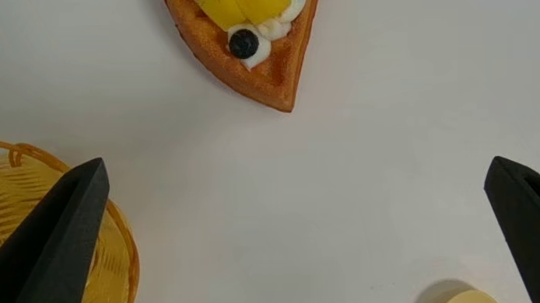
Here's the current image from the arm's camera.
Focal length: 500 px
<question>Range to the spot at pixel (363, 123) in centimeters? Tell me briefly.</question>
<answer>27.0 centimeters, roughly.</answer>
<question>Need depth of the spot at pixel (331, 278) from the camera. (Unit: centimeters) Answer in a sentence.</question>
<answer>Its depth is about 27.0 centimeters.</answer>
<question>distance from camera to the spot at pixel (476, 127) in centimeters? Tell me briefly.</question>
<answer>Depth: 27.2 centimeters.</answer>
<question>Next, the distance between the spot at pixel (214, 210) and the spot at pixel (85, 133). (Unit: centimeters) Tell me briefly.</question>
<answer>Somewhere around 8.0 centimeters.</answer>
